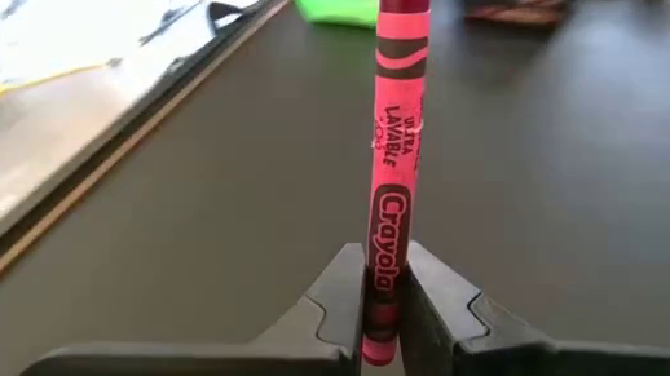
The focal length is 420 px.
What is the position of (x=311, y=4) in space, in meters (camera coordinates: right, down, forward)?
(-0.033, -0.251, 0.571)

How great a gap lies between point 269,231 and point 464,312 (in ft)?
0.901

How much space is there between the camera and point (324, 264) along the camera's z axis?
30.4 cm

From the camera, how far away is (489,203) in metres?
0.327

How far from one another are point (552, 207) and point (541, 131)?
91 millimetres

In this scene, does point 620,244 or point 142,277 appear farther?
point 142,277

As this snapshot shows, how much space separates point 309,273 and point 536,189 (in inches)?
7.38

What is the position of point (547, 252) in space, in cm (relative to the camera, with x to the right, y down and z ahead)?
(14.6, 4.4, 29.0)

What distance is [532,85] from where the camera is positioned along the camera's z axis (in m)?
0.425

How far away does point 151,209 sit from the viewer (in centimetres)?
36.4

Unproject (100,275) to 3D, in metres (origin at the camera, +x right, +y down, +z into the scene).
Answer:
(-0.185, 0.069, 0.320)

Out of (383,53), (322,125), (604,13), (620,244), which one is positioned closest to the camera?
(383,53)

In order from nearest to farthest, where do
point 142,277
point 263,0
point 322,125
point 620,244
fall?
1. point 620,244
2. point 142,277
3. point 322,125
4. point 263,0

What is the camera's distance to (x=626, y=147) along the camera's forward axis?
0.350 metres

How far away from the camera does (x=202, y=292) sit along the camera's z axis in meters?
0.299

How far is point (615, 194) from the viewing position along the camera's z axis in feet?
1.043

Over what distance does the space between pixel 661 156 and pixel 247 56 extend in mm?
453

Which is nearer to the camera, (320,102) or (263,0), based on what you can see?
(320,102)

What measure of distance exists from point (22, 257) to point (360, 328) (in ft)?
1.270

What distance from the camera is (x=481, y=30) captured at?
1.685 feet

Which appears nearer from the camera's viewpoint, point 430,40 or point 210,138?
point 210,138

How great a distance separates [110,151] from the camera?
0.428 metres

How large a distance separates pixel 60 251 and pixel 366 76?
0.348m
